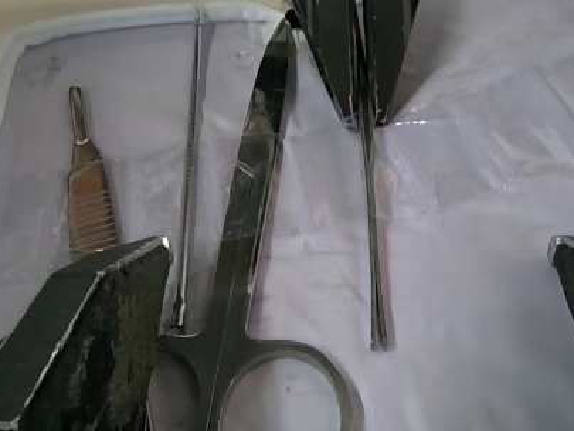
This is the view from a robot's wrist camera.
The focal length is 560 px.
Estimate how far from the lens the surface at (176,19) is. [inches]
I'd say 6.4 inches.
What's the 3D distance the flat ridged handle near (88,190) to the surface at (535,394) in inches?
It comes to 3.8 inches.
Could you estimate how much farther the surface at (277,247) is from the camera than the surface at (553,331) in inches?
Just about 0.8 inches.
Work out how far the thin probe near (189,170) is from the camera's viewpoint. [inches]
Close to 5.0 inches.
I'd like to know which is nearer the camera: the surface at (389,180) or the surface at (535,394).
The surface at (535,394) is closer to the camera.
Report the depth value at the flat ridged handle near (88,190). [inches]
Maybe 4.9 inches.
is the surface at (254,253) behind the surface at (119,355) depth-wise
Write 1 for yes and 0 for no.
1
